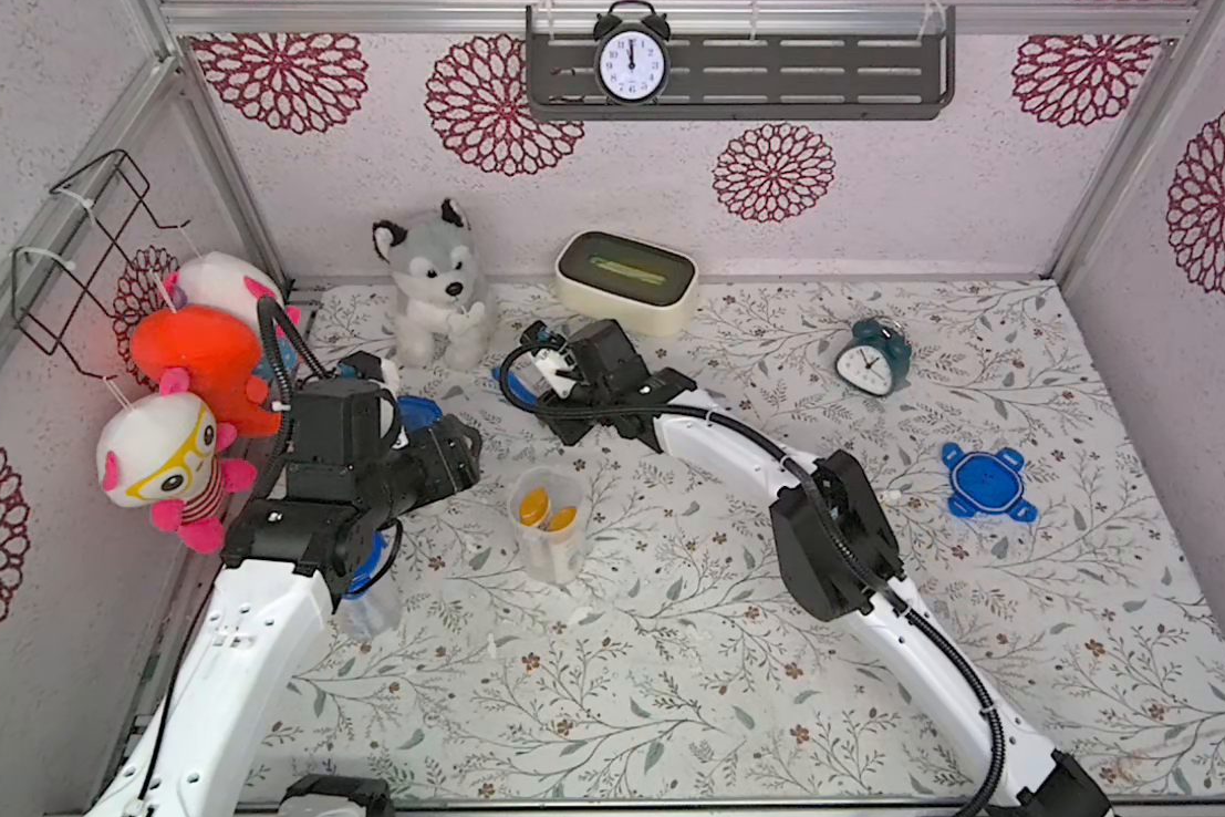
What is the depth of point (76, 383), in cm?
75.7
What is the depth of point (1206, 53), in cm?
96.5
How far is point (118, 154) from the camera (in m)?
0.85
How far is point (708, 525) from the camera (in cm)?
98.4
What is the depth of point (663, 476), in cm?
102.9
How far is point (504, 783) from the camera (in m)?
0.81
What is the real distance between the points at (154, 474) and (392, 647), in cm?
30.0
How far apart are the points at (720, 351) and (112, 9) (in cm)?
82.3
